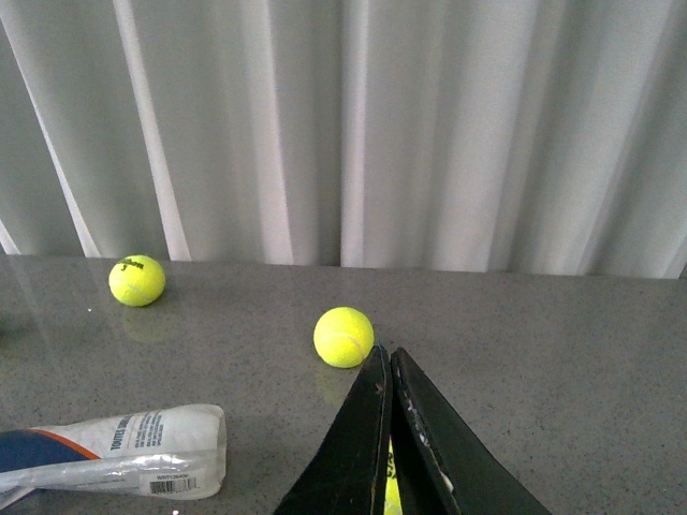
Q: Camera-wise, pixel (218, 141) or pixel (293, 418), which is closer? Use a full sentence.
A: Of pixel (218, 141) and pixel (293, 418), the camera is closer to pixel (293, 418).
Q: Camera-wise, pixel (189, 225) or pixel (96, 328), which is closer? Use a full sentence.
A: Of pixel (189, 225) and pixel (96, 328), the camera is closer to pixel (96, 328).
Q: How far from the camera would you say pixel (90, 271) is? Use a full sentence.
A: The distance from the camera to pixel (90, 271) is 26.6 in.
Q: What's the camera's distance to pixel (256, 167)? Use a full sentence.
A: The distance between the camera and pixel (256, 167) comes out to 24.9 in.
